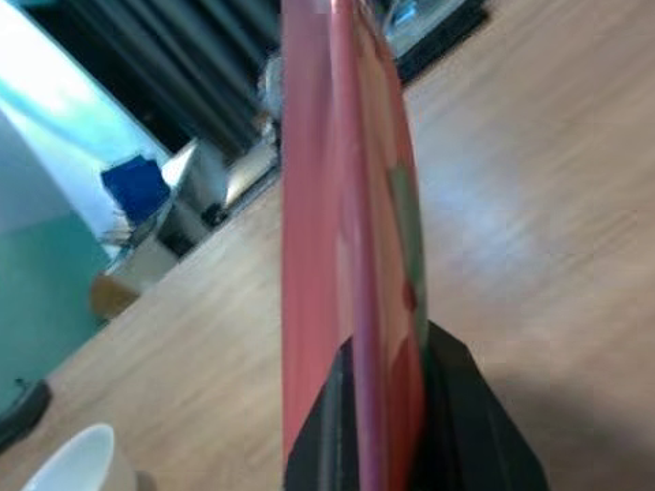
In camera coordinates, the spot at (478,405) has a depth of 3.0 in.
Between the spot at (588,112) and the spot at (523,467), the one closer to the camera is the spot at (523,467).
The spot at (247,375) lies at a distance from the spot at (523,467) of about 12.1 in.
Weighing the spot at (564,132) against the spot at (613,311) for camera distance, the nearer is the spot at (613,311).
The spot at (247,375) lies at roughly 14.2 in from the camera.
